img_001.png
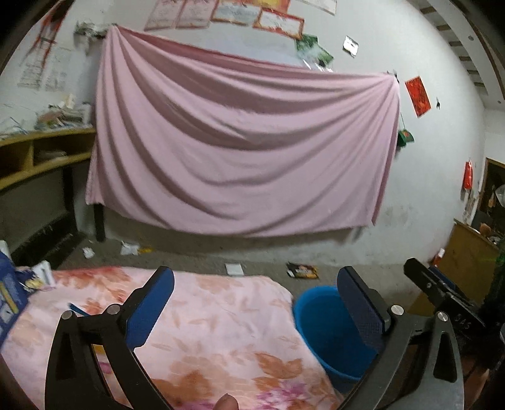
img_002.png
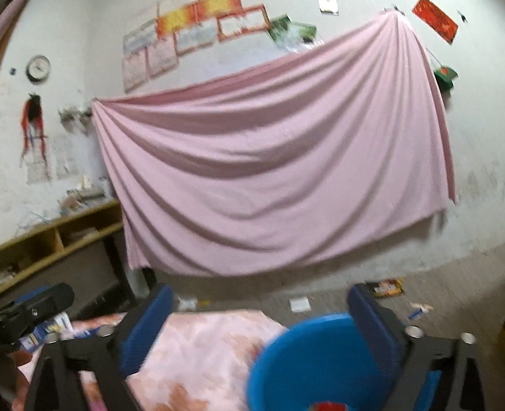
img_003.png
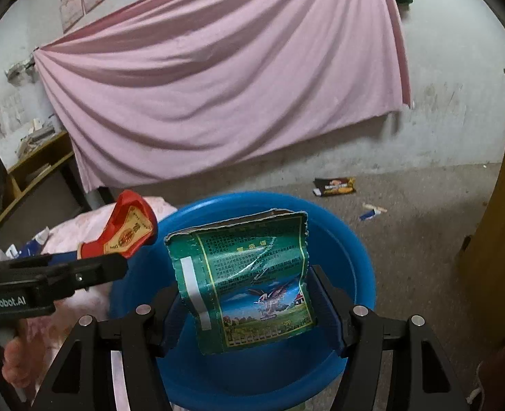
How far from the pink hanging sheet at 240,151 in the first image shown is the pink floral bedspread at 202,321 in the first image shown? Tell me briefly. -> The distance is about 845 mm.
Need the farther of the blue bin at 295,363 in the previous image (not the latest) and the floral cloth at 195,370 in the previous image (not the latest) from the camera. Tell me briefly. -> The more distant is the blue bin.
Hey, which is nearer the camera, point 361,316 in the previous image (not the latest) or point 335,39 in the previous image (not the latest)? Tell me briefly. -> Pretty sure it's point 361,316 in the previous image (not the latest).
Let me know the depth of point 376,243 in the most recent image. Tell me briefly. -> That's 702 mm.
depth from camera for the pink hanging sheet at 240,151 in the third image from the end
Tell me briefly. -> Estimated at 945 mm.
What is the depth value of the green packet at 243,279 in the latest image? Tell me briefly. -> 93 mm, roughly.
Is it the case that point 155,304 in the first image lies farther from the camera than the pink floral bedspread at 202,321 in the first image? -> Nope.
